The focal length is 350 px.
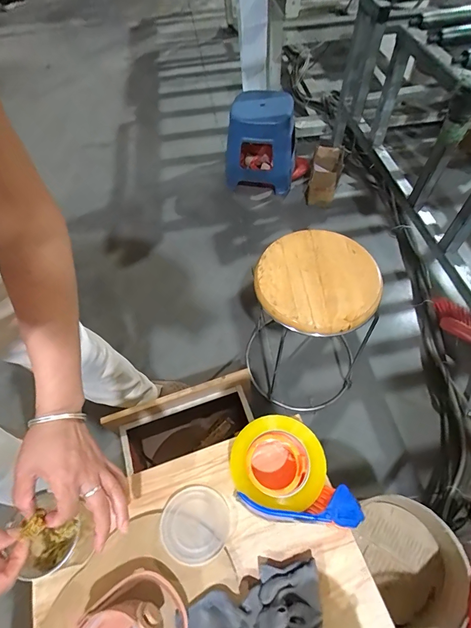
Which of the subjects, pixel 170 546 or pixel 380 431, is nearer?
pixel 170 546

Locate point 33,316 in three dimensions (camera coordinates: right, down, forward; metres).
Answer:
(-0.216, 0.002, 0.369)

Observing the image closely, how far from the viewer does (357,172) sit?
5.726ft

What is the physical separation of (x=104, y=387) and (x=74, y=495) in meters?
0.537

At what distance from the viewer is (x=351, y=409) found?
1.067 m

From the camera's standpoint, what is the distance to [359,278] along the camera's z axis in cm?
76.2

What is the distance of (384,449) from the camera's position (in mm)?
1018

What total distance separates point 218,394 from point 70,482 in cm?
55.2

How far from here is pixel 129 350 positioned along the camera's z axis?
1163 mm

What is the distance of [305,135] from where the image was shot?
1769mm

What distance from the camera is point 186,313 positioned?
1296 mm

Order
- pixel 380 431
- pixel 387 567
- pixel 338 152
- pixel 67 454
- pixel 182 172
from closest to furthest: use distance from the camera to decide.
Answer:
pixel 67 454
pixel 387 567
pixel 380 431
pixel 338 152
pixel 182 172

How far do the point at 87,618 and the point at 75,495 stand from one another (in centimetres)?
12.3

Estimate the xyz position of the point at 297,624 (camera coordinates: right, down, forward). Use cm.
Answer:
(6.8, 34.2, 38.0)

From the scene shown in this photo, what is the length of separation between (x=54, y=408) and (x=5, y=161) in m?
0.255

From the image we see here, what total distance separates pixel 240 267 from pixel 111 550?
1082mm

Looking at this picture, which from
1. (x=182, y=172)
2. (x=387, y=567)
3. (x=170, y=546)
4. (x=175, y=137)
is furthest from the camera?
(x=175, y=137)

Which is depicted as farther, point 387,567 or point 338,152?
point 338,152

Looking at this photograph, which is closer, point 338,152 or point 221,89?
point 338,152

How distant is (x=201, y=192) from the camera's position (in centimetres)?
167.9

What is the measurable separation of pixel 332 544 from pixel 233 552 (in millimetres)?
126

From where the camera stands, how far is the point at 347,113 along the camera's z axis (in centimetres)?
142.6

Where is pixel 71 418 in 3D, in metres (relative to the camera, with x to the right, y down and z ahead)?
(-0.190, 0.120, 0.399)
